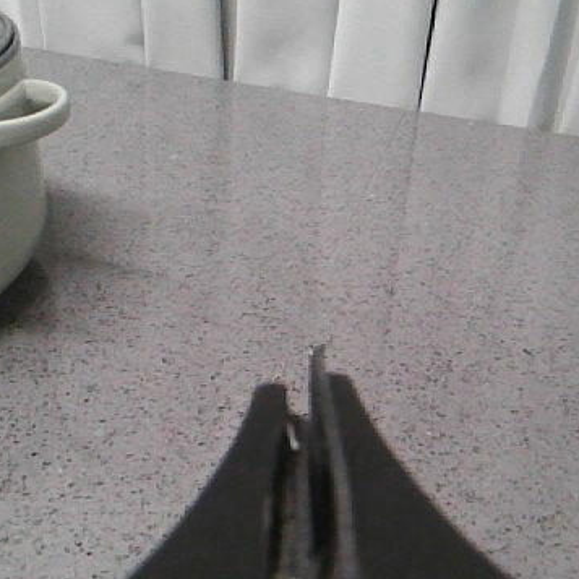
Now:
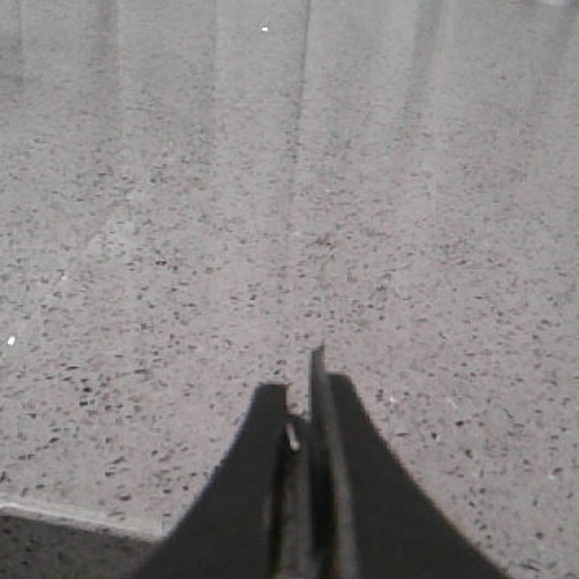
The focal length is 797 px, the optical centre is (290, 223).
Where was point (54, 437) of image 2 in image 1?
out of view
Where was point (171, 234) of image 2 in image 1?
hidden
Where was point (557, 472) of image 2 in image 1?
out of view
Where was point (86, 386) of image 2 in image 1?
out of view
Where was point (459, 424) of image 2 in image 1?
out of view
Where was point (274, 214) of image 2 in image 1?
hidden
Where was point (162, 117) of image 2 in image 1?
[276, 326]
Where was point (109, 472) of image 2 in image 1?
out of view
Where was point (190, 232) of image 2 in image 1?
hidden
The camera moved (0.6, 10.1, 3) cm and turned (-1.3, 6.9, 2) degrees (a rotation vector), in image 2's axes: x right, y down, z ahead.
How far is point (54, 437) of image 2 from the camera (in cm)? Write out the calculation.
Same point in image 1: out of view, so can't triangulate
Depth ~ 21.2 cm
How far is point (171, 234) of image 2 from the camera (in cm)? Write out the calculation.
Same point in image 1: hidden, so can't triangulate
Depth ~ 30.5 cm
